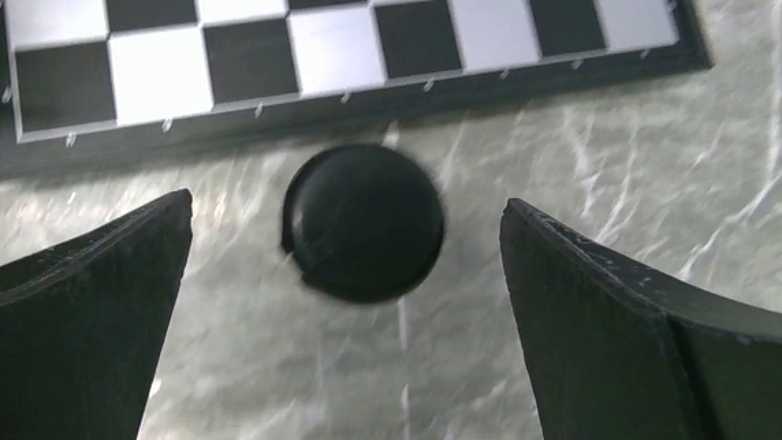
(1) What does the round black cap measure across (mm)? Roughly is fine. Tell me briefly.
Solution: The round black cap: about 39 mm.
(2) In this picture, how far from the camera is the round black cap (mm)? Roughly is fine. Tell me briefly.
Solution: The depth is 129 mm.
